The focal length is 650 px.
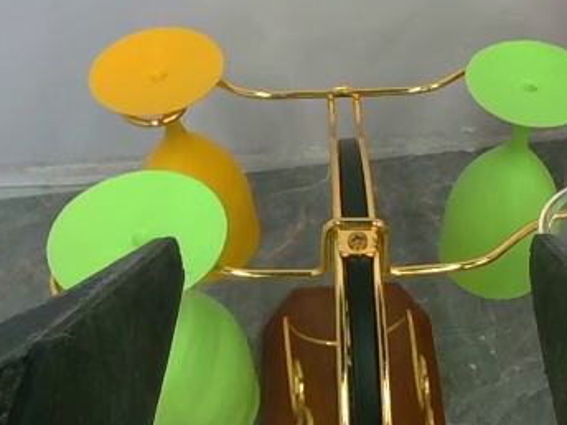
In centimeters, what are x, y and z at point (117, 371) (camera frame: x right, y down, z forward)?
(-2.8, 2.7, 11.5)

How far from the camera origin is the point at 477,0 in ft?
1.63

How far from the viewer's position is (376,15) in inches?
20.08

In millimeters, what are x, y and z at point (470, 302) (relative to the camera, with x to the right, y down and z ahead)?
(162, 78, 547)

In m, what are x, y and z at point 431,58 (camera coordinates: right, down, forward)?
(0.130, -0.136, 0.548)

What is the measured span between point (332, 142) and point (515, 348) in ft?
0.98

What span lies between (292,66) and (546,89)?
0.882ft

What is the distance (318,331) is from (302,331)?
0.044ft

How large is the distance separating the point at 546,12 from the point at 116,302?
0.50 meters

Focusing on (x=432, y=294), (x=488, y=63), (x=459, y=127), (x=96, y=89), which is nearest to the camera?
(x=488, y=63)

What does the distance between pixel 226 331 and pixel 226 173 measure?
115 mm

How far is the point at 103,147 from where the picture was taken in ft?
2.12

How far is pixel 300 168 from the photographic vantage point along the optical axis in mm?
650

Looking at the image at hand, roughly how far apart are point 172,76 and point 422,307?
298 millimetres

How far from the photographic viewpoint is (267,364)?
52.4 centimetres

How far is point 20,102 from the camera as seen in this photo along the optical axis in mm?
600

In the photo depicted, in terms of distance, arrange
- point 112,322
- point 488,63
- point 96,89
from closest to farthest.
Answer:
1. point 112,322
2. point 488,63
3. point 96,89

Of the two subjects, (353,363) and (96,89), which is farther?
(96,89)

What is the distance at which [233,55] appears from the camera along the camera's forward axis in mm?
548

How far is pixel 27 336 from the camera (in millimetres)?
95

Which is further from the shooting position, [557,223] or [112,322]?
[557,223]

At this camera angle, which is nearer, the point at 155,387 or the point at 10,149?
the point at 155,387

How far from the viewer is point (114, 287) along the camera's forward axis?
0.12 meters
